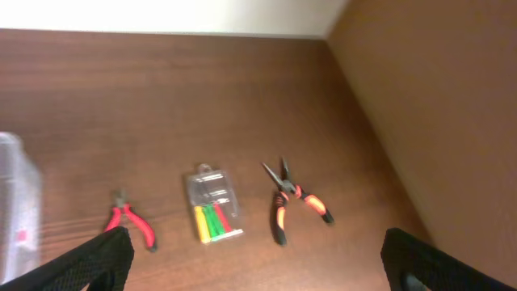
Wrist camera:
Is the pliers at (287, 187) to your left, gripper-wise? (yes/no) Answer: no
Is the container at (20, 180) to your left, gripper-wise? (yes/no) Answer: yes
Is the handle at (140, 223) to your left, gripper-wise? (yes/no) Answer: yes
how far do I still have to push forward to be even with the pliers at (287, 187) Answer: 337 millimeters
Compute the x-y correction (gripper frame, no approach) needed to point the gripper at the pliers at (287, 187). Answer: 56 millimeters to the right / 202 millimeters down
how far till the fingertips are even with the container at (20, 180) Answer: 184 millimeters
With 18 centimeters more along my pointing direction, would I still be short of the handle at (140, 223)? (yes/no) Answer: yes
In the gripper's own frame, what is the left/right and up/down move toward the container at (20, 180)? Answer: 276 millimeters to the left / 93 millimeters down
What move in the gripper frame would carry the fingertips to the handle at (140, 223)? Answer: 171 millimeters to the left / 194 millimeters down / 228 millimeters forward
